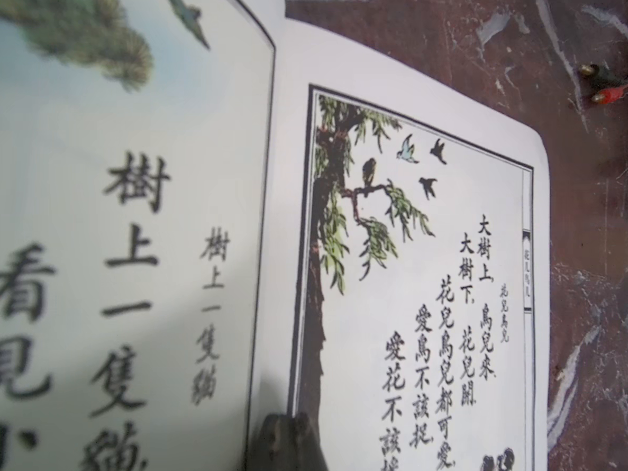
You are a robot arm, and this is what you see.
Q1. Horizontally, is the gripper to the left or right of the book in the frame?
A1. right

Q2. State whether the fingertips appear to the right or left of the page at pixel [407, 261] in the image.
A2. left

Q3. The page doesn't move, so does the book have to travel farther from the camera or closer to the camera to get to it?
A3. farther

